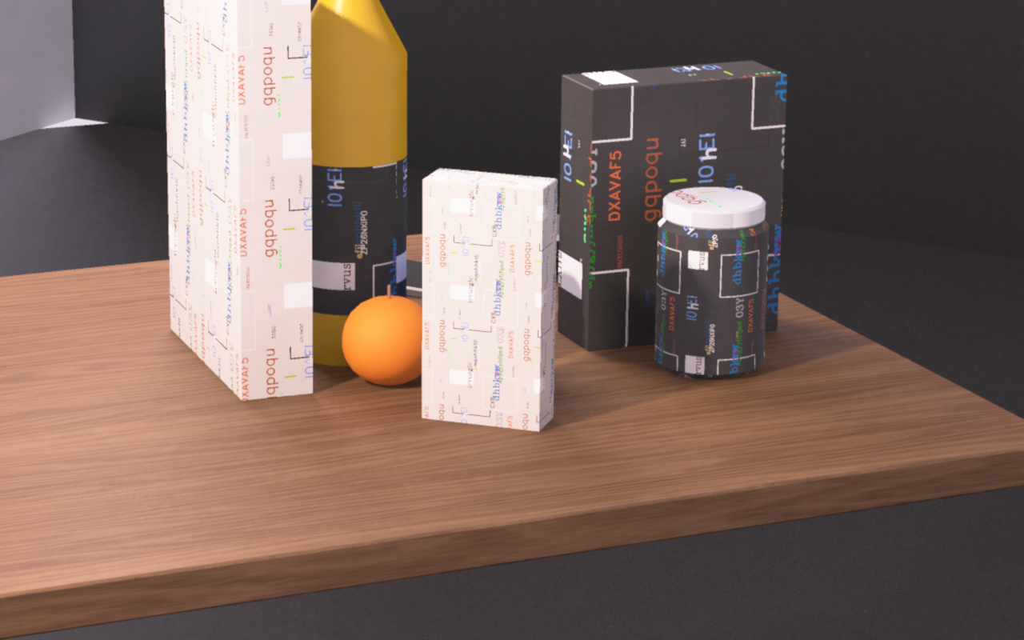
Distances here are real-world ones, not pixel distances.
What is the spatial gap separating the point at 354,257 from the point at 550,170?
4.138 m

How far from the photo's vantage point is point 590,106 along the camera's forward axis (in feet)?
7.631

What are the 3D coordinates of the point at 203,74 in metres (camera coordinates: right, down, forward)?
(-0.227, -0.180, 2.263)

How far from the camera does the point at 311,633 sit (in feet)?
13.376

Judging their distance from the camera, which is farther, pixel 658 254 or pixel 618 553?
pixel 618 553

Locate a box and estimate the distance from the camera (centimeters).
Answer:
(645,162), 235.3 centimeters

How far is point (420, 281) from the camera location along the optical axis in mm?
2535

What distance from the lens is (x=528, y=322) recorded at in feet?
7.109

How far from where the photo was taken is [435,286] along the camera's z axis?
218.2cm

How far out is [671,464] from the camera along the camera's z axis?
2124 millimetres

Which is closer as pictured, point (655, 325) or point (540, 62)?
point (655, 325)

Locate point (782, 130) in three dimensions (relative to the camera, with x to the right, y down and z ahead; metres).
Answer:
(0.211, -0.147, 2.393)

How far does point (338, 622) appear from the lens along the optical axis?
13.505 ft

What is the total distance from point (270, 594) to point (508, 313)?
0.321 metres

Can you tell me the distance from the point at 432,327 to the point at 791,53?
13.067 ft

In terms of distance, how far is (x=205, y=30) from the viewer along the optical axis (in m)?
2.248

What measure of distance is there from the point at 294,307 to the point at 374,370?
7.7 cm

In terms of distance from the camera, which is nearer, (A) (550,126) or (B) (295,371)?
(B) (295,371)
